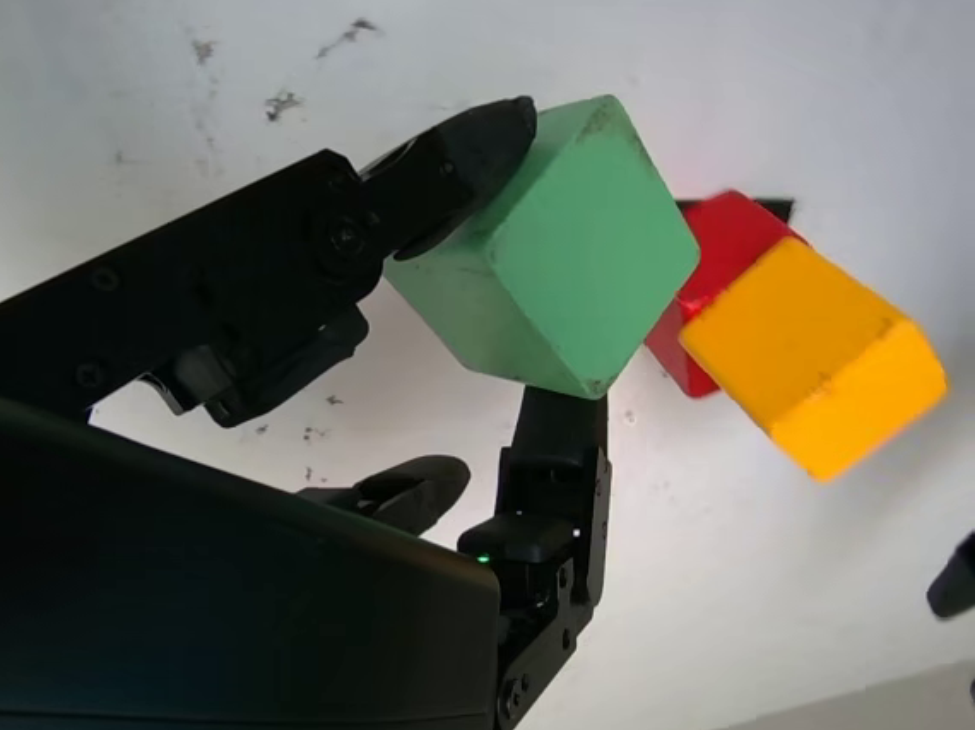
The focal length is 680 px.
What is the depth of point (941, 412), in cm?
40.5
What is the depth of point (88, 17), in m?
0.17
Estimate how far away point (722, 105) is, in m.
0.23
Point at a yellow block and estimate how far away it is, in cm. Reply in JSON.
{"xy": [828, 366], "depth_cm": 18.4}
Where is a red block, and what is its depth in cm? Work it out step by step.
Location: (732, 229)
Endpoints: (665, 369), (753, 202)
Span in the image = √((753 − 665)² + (369 − 202)²) = 189 px
Real span ≈ 6.7 cm
Depth = focal length × real span / span in the image = 680 × 6.7 / 189 = 24.1 cm
